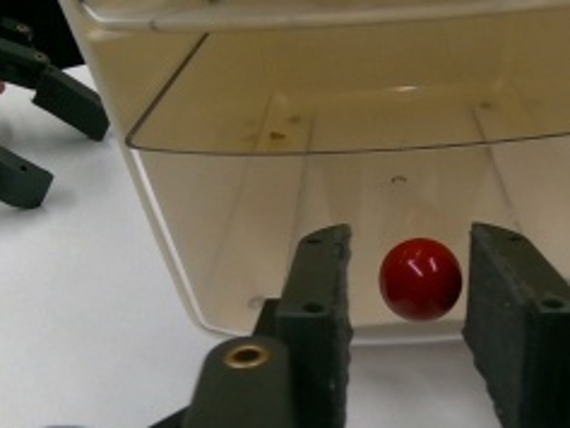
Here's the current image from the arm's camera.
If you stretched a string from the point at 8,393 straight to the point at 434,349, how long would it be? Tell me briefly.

That's roughly 13.4 cm.

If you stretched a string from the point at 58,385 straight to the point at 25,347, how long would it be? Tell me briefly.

That's roughly 2.5 cm.

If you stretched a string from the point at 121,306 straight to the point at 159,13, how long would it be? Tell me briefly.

That's roughly 12.5 cm.

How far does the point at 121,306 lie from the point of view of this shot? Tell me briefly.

Depth: 20.0 cm.

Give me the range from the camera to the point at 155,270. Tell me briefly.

I'd estimate 21.3 cm.

